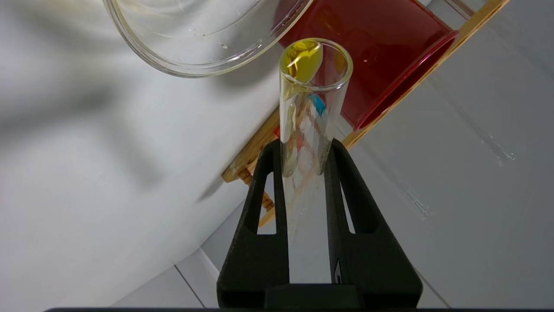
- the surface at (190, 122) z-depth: 214 mm.
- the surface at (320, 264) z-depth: 573 mm.
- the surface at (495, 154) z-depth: 416 mm.
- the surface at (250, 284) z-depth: 79 mm.
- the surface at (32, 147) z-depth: 131 mm.
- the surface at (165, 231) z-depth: 396 mm.
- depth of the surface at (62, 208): 184 mm.
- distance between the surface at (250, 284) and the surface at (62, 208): 170 mm.
